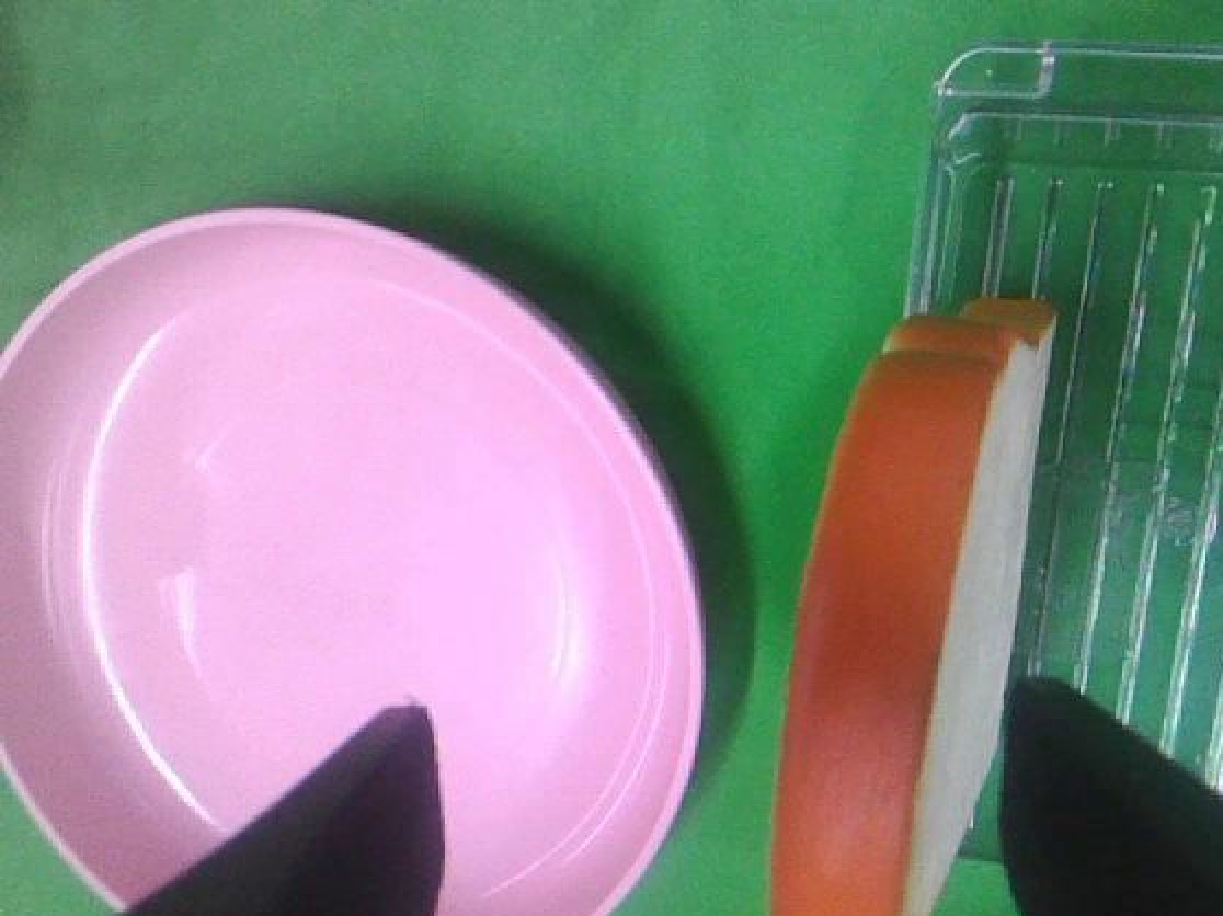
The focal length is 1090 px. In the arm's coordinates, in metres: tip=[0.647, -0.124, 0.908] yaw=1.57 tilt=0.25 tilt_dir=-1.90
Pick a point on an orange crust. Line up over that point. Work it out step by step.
Orange crust: pixel (888, 535)
Where the gripper would land: (848, 426)
Error right in the picture ≈ 0.017 m
Error up in the picture ≈ 0.015 m (measured parallel to the ground, though from here the point appears below the landing spot)
Picture right, in the arm's axes = (cos(yaw), sin(yaw)) = (cos(1.57), sin(1.57)) = (0.001, 1.000)
Picture up, in the arm's axes = (-sin(yaw), cos(yaw)) = (-1.000, 0.001)
Move = error right * picture right + error up * picture up = 0.017 * (0.001, 1.000) + 0.015 * (-1.000, 0.001) = (-0.015, 0.017) m
Goal = tip + move = (0.647, -0.124) + (-0.015, 0.017) = (0.632, -0.107) m
Distance to move = sqrt((-0.015)^2 + 0.017^2) = 0.023 m
Lined up before the move (within 0.02 m)? 0.023 >= 0.02, so no
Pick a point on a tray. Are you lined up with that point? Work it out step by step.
Tray: pixel (1191, 198)
Where the gripper would land: (848, 426)
Error right in the picture ≈ 0.076 m
Error up in the picture ≈ 0.057 m
Picture right, in the arm's axes = (cos(yaw), sin(yaw)) = (cos(1.57), sin(1.57)) = (0.001, 1.000)
Picture up, in the arm's axes = (-sin(yaw), cos(yaw)) = (-1.000, 0.001)
Move = error right * picture right + error up * picture up = 0.076 * (0.001, 1.000) + 0.057 * (-1.000, 0.001) = (-0.057, 0.076) m
Goal = tip + move = (0.647, -0.124) + (-0.057, 0.076) = (0.590, -0.048) m
Distance to move = sqrt((-0.057)^2 + 0.076^2) = 0.095 m
Lined up (within 0.02 m)? 0.095 >= 0.02, so no
